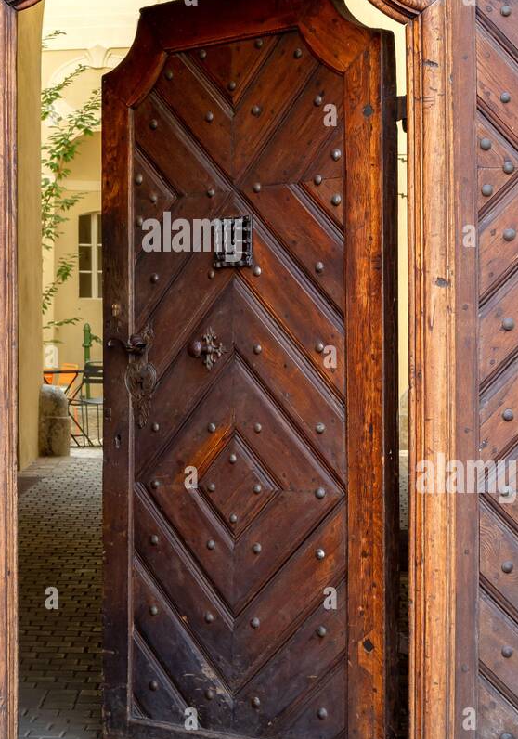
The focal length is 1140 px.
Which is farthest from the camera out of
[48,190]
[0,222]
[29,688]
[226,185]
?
[48,190]

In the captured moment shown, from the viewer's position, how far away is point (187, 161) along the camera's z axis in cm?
392

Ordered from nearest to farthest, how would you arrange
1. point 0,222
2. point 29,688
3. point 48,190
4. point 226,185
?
point 0,222, point 226,185, point 29,688, point 48,190

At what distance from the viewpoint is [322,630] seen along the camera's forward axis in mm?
3733

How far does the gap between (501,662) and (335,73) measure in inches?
73.7

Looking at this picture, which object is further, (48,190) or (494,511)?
(48,190)

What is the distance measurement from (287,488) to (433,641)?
2.20 feet

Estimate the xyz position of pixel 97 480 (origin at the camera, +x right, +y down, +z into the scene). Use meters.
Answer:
(-1.41, 0.96, 9.92)

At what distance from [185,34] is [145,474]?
61.3 inches

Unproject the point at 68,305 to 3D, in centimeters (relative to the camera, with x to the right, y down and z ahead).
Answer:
(-300, -100, 1775)

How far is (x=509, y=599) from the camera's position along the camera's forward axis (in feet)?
11.6

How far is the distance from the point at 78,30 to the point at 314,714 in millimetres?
12511

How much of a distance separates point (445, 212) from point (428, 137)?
23 centimetres

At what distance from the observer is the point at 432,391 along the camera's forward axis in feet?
11.2

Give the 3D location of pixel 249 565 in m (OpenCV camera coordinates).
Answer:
(-0.03, 0.65, 3.87)

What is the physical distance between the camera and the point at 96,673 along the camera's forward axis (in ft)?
16.2

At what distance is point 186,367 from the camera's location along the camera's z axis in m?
3.95

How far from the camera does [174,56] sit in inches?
156

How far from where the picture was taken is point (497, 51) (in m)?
3.40

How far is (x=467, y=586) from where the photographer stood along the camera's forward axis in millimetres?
3486

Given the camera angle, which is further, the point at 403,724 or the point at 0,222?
the point at 403,724

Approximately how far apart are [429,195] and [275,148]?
0.62m

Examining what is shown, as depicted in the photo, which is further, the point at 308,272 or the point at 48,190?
the point at 48,190
